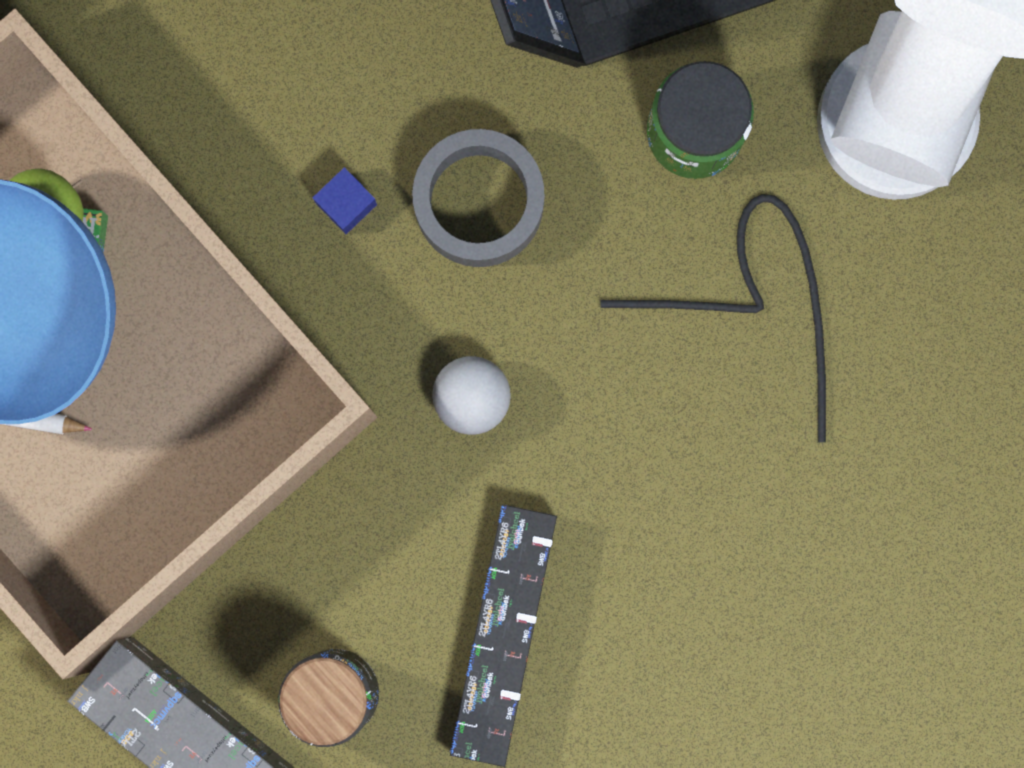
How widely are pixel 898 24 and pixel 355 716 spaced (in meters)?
0.63

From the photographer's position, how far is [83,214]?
6.568ft

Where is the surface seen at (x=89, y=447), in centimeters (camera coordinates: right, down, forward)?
(-33.1, 5.0, 205.0)

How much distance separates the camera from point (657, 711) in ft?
6.69

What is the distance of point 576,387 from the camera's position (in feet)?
6.75

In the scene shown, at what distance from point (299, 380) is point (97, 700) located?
29.7 cm

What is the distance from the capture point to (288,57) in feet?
6.81

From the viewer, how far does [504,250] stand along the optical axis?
2015 millimetres

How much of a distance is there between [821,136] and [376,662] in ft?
1.77

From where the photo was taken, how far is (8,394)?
1972 mm

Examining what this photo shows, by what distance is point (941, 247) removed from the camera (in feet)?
6.77

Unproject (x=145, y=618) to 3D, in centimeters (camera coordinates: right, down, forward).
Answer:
(-28.2, 18.0, 201.1)

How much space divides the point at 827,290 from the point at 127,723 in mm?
636

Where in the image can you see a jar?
(699,119)

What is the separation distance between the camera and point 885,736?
2037 millimetres
